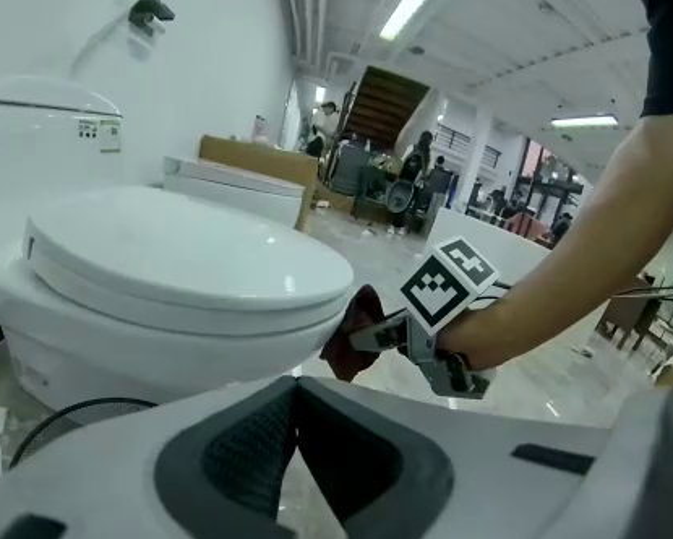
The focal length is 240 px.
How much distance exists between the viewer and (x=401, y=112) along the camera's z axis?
12.926 ft

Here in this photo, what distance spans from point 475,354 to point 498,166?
17.716ft

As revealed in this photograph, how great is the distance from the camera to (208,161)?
1.280 meters

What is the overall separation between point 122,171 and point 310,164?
1.265 meters

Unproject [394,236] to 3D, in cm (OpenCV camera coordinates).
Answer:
(84.0, -47.0, 350.1)

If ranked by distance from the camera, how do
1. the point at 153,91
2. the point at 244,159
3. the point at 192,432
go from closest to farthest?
the point at 192,432, the point at 153,91, the point at 244,159

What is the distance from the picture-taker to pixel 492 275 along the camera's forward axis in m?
0.239

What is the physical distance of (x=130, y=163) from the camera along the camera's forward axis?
0.780m

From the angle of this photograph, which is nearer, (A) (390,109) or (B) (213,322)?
(B) (213,322)

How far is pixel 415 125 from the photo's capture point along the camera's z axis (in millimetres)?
3928

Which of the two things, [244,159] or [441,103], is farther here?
[441,103]

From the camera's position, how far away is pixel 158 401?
9.34 inches

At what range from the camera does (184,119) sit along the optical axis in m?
1.089

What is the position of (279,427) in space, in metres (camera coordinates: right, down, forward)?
(-0.021, 0.065, 0.089)

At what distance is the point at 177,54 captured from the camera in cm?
79.6

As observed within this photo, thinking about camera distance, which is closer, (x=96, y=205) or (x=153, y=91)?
(x=96, y=205)

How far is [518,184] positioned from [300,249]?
209.35 inches

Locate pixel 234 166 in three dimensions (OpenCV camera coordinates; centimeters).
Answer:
(-66.6, -69.3, 145.7)

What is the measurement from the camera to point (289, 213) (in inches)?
44.26

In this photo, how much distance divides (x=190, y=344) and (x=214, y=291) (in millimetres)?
64

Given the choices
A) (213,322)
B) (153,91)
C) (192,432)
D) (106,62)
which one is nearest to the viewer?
(192,432)

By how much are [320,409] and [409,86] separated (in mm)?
5026

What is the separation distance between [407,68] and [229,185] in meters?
4.166
